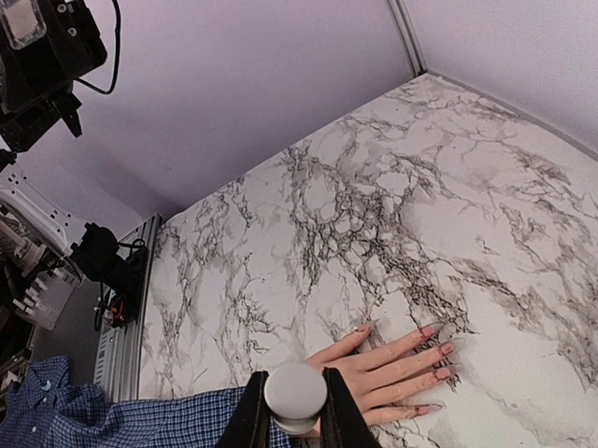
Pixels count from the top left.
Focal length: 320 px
[INFO] the surface at (359,133) depth from viewpoint: 0.57 m
[INFO] shallower of the surface at (36,241) and the surface at (172,423): the surface at (172,423)
[INFO] Euclidean the surface at (78,258)–the surface at (359,133): 0.55 m
[INFO] true distance the surface at (36,241) to the surface at (328,346): 1.46 m
[INFO] depth to the surface at (328,346): 0.30 m
